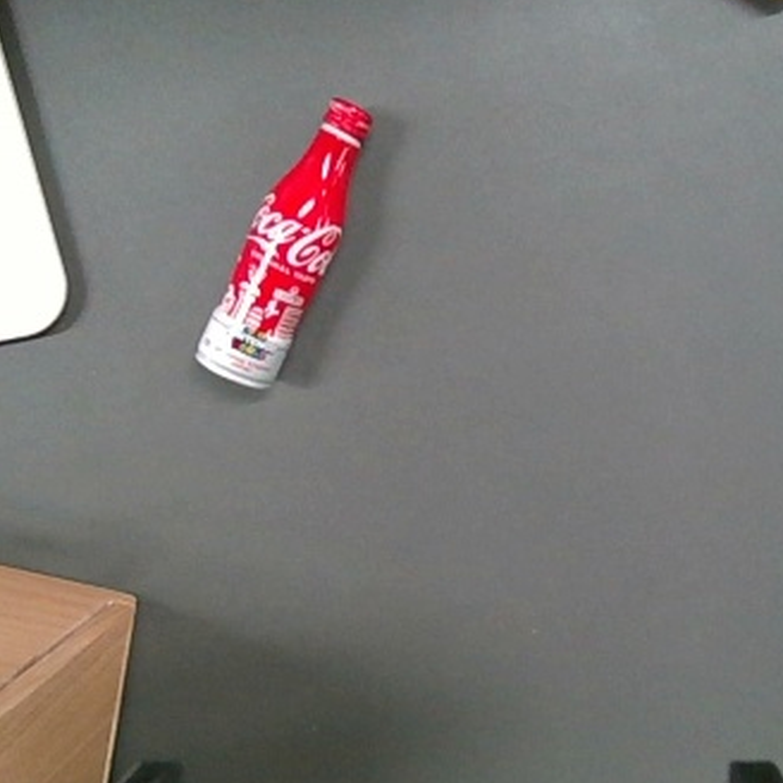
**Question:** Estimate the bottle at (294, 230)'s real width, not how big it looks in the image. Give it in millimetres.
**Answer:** 52 millimetres

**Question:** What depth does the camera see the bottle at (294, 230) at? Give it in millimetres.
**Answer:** 562 millimetres

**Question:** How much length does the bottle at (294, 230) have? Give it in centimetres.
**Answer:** 18.7 centimetres

